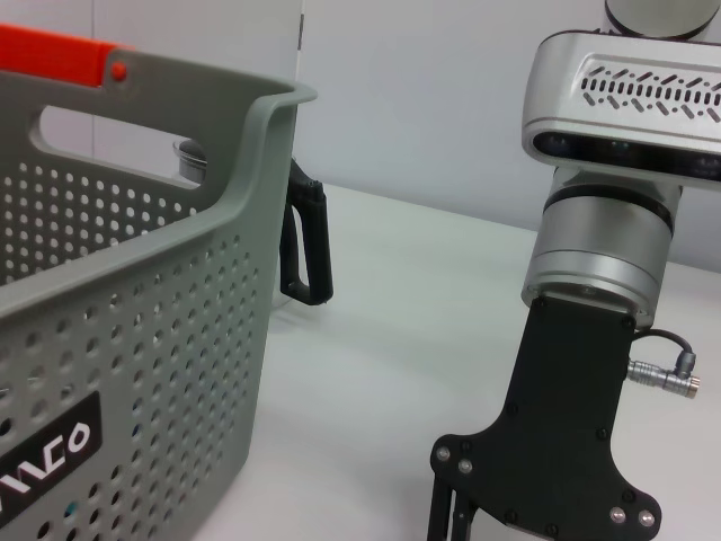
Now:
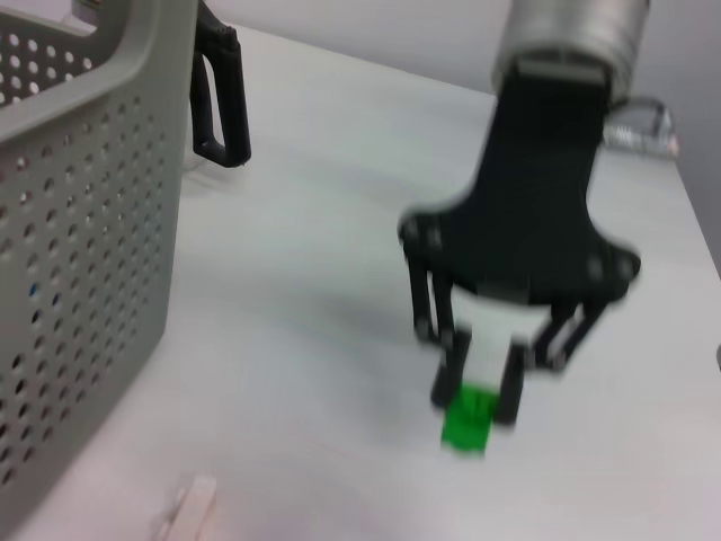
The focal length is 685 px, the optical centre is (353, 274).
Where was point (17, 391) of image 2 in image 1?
[113, 502]
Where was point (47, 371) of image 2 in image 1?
[141, 485]
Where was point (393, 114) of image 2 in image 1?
[469, 257]
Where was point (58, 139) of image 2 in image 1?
[169, 269]
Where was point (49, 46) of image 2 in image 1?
[160, 199]
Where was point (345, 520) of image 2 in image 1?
out of view
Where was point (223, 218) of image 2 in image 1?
[305, 352]
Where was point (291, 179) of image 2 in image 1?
[370, 317]
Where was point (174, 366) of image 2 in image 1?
[254, 494]
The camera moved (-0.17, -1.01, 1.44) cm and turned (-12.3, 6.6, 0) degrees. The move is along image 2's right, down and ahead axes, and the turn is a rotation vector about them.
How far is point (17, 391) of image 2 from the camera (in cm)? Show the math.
In image 1: (113, 502)
Lens distortion: small
Without the rotation = (113, 502) rotated by (12.3, -6.6, 0) degrees = (34, 354)
Disparity in y = 354 − 391 = -37 px
Pixels from centre = 354 − 274 = 80 px
Depth = (focal length × move down − pixels from centre × move ahead) / disparity = (685 × (-1.01) − 80 × 1.44) / (-37) = (-691.85 − 115.2) / (-37) = -807.05 / (-37) = 21.8 cm
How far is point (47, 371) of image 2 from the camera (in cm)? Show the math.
In image 1: (141, 485)
Lens distortion: small
Without the rotation = (141, 485) rotated by (12.3, -6.6, 0) degrees = (62, 337)
Disparity in y = 337 − 371 = -34 px
Pixels from centre = 337 − 274 = 63 px
Depth = (focal length × move down − pixels from centre × move ahead) / disparity = (685 × (-1.01) − 63 × 1.44) / (-34) = (-691.85 − 90.72) / (-34) = -782.57 / (-34) = 23.0 cm
